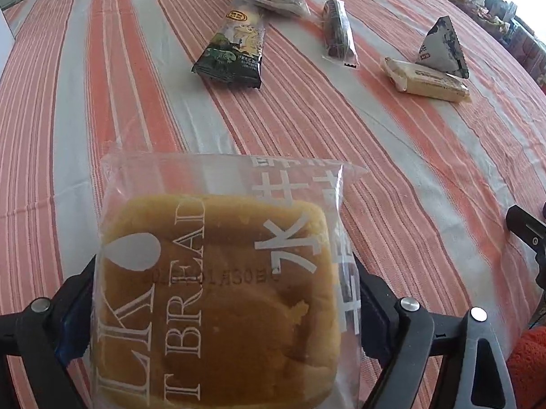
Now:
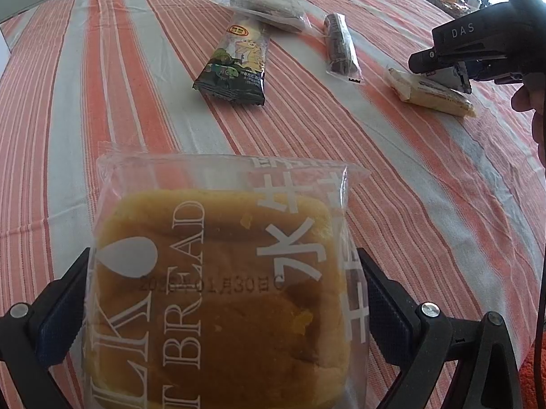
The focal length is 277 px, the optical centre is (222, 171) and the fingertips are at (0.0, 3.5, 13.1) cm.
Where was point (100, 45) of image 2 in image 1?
[102, 30]
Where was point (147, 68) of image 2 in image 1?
[148, 52]
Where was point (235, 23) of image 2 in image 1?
[234, 8]
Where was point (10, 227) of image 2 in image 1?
[17, 205]
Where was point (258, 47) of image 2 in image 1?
[256, 32]
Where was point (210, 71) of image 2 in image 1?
[209, 56]
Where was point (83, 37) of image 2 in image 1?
[86, 22]
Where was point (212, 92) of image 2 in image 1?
[210, 75]
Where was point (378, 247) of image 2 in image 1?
[366, 227]
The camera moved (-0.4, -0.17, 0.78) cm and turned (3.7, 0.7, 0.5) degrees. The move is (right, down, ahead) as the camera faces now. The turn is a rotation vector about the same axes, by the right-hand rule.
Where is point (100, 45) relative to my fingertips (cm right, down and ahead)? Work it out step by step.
In image 1: (102, 30)
Lens distortion: too large to triangulate
Depth by eye ≈ 22.6 cm
Right of the camera ≈ -11.8 cm
Down from the camera ≈ -12.1 cm
From the fingertips = (right, down, depth) - fingertips = (-11.8, -12.1, 22.6) - (0.0, 3.5, 13.1) = (-11.8, -15.6, 9.5) cm
Between the fingers? no
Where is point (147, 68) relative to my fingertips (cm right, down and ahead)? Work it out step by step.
In image 1: (148, 52)
Lens distortion: too large to triangulate
Depth by eye ≈ 19.6 cm
Right of the camera ≈ -5.8 cm
Down from the camera ≈ -7.9 cm
From the fingertips = (right, down, depth) - fingertips = (-5.8, -7.9, 19.6) - (0.0, 3.5, 13.1) = (-5.8, -11.4, 6.5) cm
Between the fingers? no
